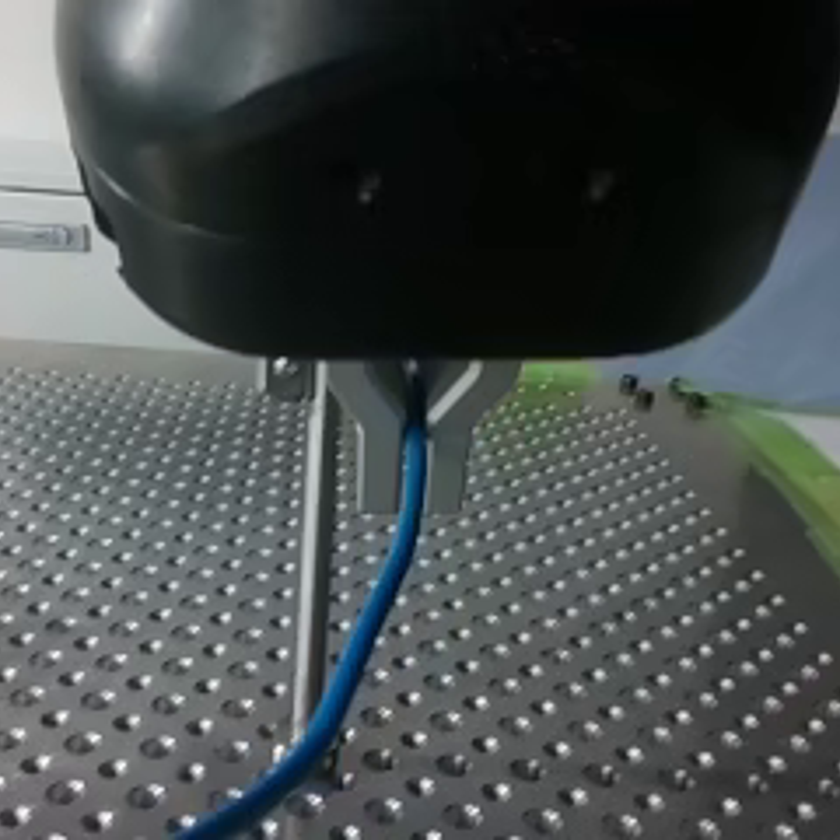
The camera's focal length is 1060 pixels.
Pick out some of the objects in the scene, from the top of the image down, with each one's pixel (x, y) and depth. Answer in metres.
green tape: [540, 372]; 0.664 m
metal post: [323, 418]; 0.249 m

